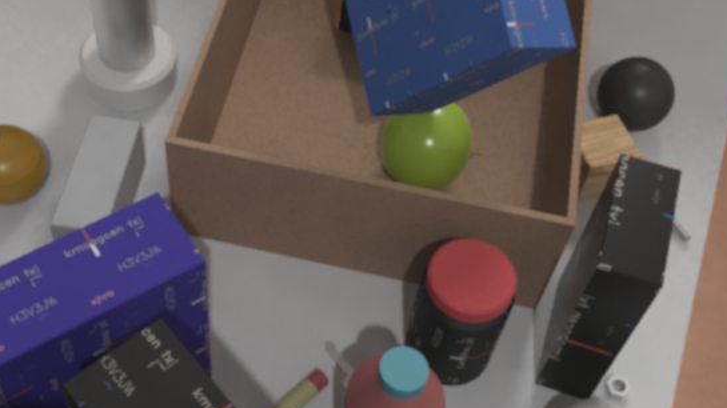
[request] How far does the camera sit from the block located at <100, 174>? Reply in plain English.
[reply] The camera is 0.795 m from the block located at <100, 174>.
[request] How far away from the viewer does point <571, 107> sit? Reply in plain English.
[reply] Roughly 0.822 m.
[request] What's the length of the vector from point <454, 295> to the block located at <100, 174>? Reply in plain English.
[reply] Just about 0.296 m.
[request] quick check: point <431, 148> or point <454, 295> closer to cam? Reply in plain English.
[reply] point <454, 295>
